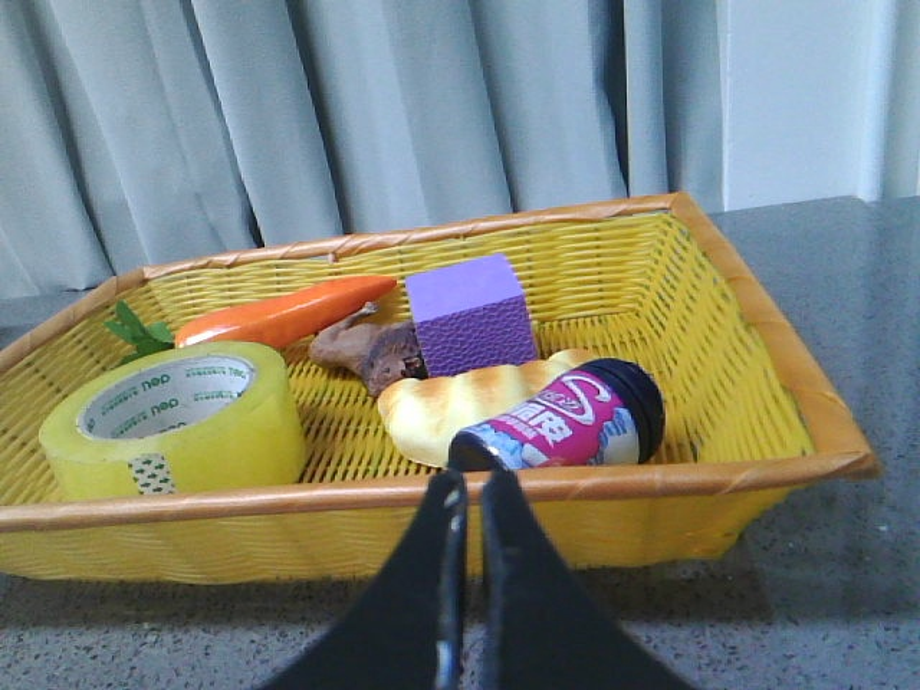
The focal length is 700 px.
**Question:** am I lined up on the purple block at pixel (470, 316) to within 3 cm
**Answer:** no

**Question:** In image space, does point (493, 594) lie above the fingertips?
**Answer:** No.

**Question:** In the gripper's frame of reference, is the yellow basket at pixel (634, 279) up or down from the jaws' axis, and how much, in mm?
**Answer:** For the arm to point straight at the yellow basket at pixel (634, 279), its up/down shift in the tool frame is 56 mm down.

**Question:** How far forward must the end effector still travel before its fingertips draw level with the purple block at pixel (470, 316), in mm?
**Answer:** Close to 240 mm.

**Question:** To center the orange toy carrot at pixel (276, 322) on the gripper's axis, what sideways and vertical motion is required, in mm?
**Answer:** To line the gripper up with the orange toy carrot at pixel (276, 322) in its own frame, it should move 115 mm left and 81 mm down.

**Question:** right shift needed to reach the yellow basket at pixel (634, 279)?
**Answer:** yes

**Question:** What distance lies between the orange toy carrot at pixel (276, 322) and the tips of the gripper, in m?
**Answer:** The orange toy carrot at pixel (276, 322) is 0.352 m away.

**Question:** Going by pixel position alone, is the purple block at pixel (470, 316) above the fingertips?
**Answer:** Yes.

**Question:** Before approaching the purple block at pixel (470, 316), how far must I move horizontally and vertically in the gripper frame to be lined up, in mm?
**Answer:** The in-plane displacement from the gripper axis to the purple block at pixel (470, 316) amounts to 6 mm right and 49 mm down.

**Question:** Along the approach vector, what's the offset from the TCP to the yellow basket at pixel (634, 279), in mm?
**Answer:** Around 328 mm forward.

